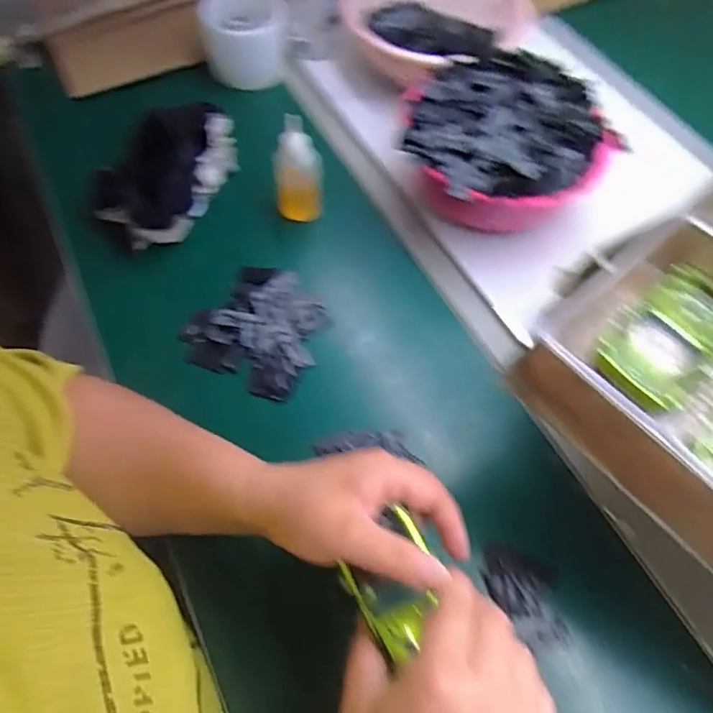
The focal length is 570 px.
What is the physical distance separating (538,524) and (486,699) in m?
0.227

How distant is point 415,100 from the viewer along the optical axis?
0.536 m

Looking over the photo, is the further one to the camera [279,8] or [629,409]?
[279,8]

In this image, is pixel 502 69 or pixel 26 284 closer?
pixel 502 69

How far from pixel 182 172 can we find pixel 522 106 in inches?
13.09

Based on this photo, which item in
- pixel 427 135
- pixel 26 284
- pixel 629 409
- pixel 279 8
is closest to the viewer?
pixel 629 409

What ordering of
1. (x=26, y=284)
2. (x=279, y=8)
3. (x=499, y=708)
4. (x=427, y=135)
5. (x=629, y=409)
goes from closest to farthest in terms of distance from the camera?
(x=499, y=708) < (x=629, y=409) < (x=427, y=135) < (x=279, y=8) < (x=26, y=284)

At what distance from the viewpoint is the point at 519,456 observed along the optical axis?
0.479 m

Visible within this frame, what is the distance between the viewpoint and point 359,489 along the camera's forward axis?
1.116 feet

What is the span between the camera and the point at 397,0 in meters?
0.698

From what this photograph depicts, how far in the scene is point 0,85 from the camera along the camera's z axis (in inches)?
27.47

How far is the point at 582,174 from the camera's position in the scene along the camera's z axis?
1.650 feet

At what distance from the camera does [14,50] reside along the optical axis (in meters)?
0.687

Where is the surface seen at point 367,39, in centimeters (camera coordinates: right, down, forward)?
(1.2, -35.3, 63.7)

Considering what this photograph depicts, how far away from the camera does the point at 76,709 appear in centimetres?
25.7

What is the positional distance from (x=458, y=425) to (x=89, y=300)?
16.52 inches

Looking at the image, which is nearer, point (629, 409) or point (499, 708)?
point (499, 708)

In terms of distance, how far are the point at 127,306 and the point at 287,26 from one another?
1.233ft

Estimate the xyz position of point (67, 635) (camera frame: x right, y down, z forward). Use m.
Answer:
(-0.137, 0.133, 0.272)

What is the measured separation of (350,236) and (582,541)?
1.131 feet

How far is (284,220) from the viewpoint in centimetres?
58.8

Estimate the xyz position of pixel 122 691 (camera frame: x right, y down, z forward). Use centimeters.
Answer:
(-11.2, 16.1, 27.5)

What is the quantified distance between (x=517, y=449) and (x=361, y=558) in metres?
0.209
